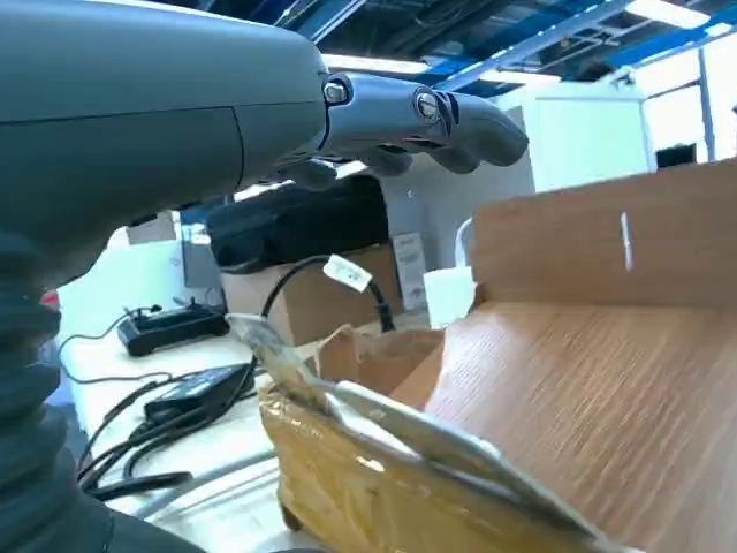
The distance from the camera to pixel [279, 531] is 10 inches.
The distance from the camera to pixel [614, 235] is 9 inches.
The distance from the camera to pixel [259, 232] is 29 inches.
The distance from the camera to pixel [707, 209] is 8 inches.
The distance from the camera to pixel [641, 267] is 9 inches.
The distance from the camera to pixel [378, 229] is 31 inches.
